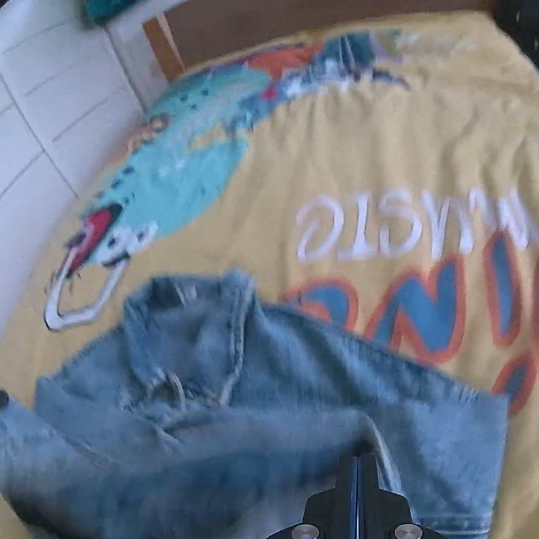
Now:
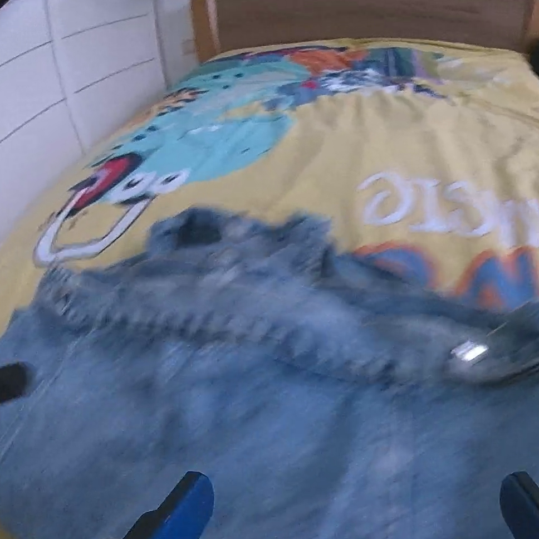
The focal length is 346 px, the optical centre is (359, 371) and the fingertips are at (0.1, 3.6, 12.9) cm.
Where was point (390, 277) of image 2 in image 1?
[303, 326]
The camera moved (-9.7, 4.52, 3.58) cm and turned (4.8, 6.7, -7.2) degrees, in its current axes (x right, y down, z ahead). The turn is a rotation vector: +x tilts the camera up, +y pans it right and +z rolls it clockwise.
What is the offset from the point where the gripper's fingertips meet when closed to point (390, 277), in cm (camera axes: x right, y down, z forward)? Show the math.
Match in image 1: (303, 326)
Lens distortion: small
With the camera's turn undone = (303, 326) rotated by (-4.8, -6.7, 7.2) degrees = (266, 345)
Disparity in x = 266 - 390 = -124 px
Pixels from centre = 266 - 359 = -93 px
Depth = (focal length * move right - pixels from centre * move ahead) / disparity = (346 * (-9.7) - (-93) * 3.58) / (-124) = (-3356.2 - (-332.94)) / (-124) = -3023.26 / (-124) = 24.4 cm
Right of the camera ~ 2.3 cm
Down from the camera ~ -6.9 cm
From the fingertips = (right, down, depth) - fingertips = (2.3, -6.9, 24.4) - (0.1, 3.6, 12.9) = (2.2, -10.5, 11.5) cm
Between the fingers? no
